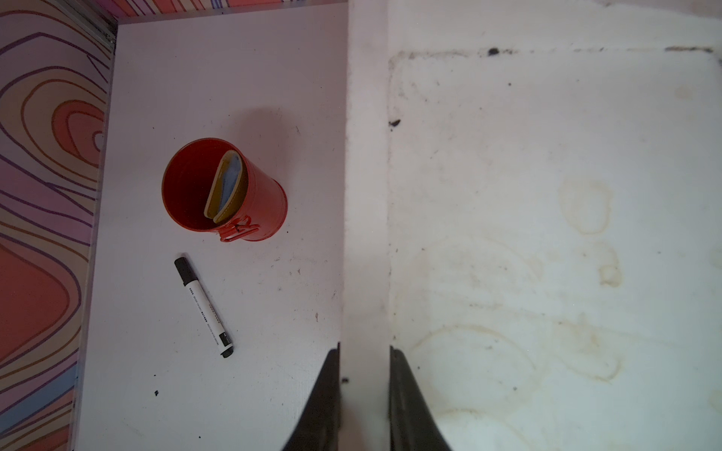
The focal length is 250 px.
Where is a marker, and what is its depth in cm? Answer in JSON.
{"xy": [186, 273], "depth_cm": 35.7}
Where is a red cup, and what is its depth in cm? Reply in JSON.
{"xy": [257, 221], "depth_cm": 29.5}
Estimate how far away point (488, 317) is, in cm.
11.8
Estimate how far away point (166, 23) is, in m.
0.43
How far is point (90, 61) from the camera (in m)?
0.43
